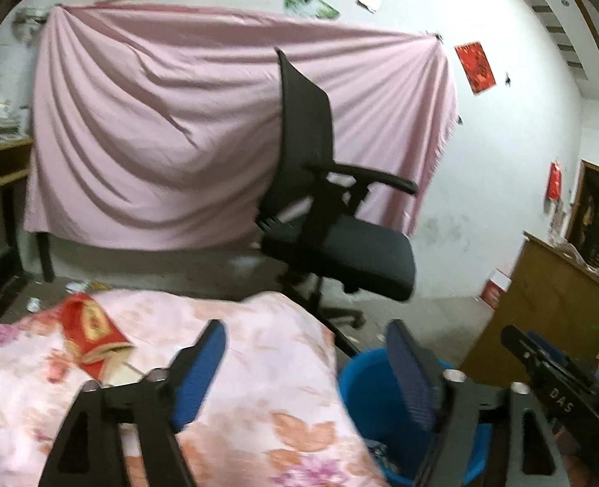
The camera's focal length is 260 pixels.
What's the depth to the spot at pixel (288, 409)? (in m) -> About 0.193m from the camera.
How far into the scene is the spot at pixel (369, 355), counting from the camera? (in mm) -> I'd estimate 362mm.
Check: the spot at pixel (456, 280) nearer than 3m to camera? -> Yes.
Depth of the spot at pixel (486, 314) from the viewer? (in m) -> About 1.559m.
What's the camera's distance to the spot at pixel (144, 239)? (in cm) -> 88.5cm from the camera.
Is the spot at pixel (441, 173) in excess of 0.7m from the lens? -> Yes.
